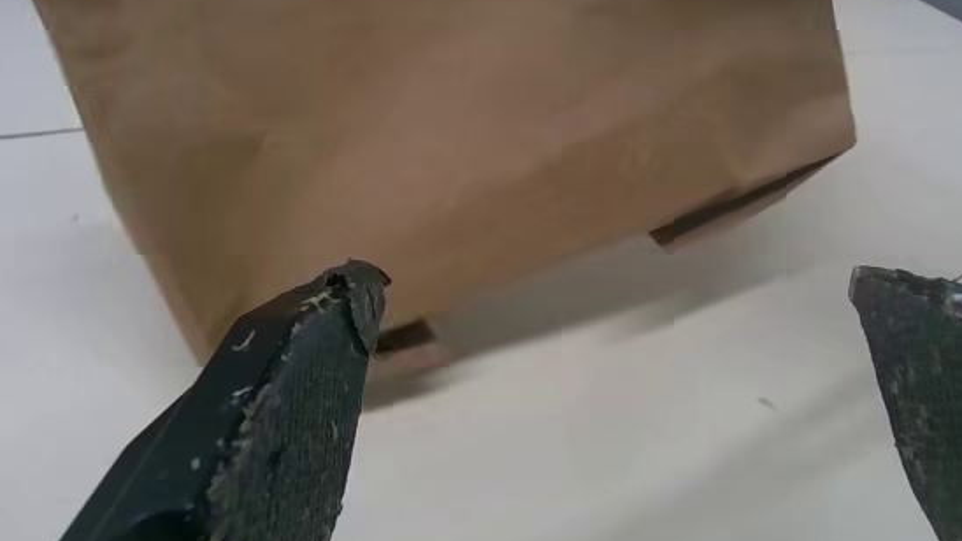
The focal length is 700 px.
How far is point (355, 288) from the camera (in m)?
0.092
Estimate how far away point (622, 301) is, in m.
0.270
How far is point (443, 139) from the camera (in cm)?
18.5
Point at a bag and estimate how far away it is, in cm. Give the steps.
Pixel: (466, 50)
Opposite edges: (82, 120), (829, 1)
Apparent span = sqrt((829 - 82)**2 + (120 - 1)**2) = 756 px
Actual span ~ 21.3 cm
Distance from the camera = focal length * actual span / apparent span = 700 * 21.3 / 756 = 19.7 cm
